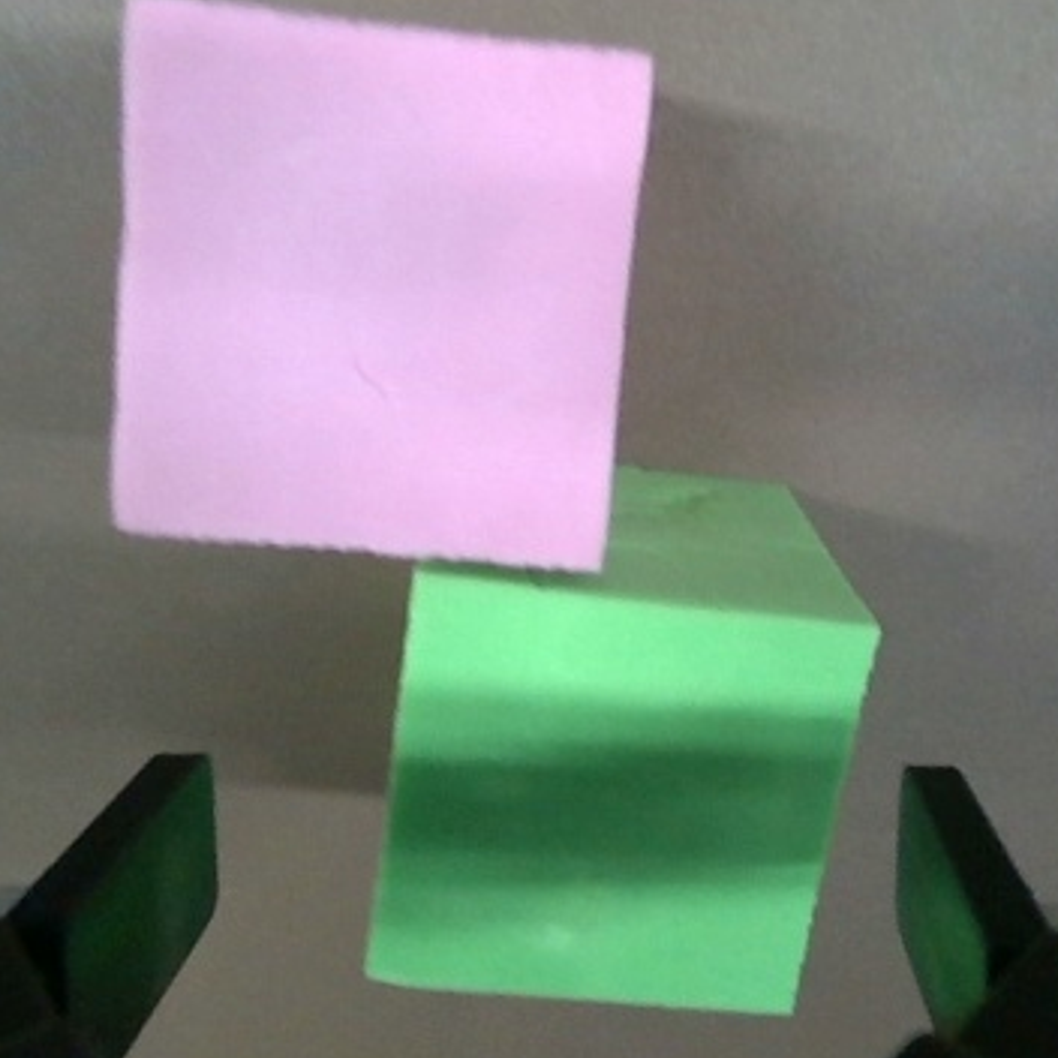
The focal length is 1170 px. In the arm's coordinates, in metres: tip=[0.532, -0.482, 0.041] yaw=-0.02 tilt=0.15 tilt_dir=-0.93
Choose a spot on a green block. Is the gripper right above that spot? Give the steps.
Green block: pixel (626, 737)
Going straight down, the gripper lands at: (558, 823)
Error right in the image ~ 0.009 m
Error up in the image ~ 0.019 m
Image right, in the arm's axes = (cos(yaw), sin(yaw)) = (cos(-0.02), sin(-0.02)) = (1.000, -0.020)
Image up, in the arm's axes = (-sin(yaw), cos(yaw)) = (0.020, 1.000)
Move = error right * image right + error up * image up = 0.009 * (1.000, -0.020) + 0.019 * (0.020, 1.000) = (0.009, 0.019) m
New position = tip + move = (0.532, -0.482) + (0.009, 0.019) = (0.541, -0.463) m
Distance to move = sqrt(0.009**2 + 0.019**2) = 0.021 m
Lined up (within 0.02 m)? 0.021 >= 0.02, so no
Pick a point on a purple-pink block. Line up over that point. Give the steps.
Purple-pink block: pixel (377, 241)
Going straight down, the gripper lands at: (558, 823)
Error right in the image ~ -0.019 m
Error up in the image ~ 0.084 m
Image right, in the arm's axes = (cos(yaw), sin(yaw)) = (cos(-0.02), sin(-0.02)) = (1.000, -0.020)
Image up, in the arm's axes = (-sin(yaw), cos(yaw)) = (0.020, 1.000)
Move = error right * image right + error up * image up = -0.019 * (1.000, -0.020) + 0.084 * (0.020, 1.000) = (-0.017, 0.084) m
New position = tip + move = (0.532, -0.482) + (-0.017, 0.084) = (0.515, -0.398) m
Distance to move = sqrt((-0.017)**2 + 0.084**2) = 0.086 m
Lined up before the move (within 0.02 m)? 0.086 >= 0.02, so no
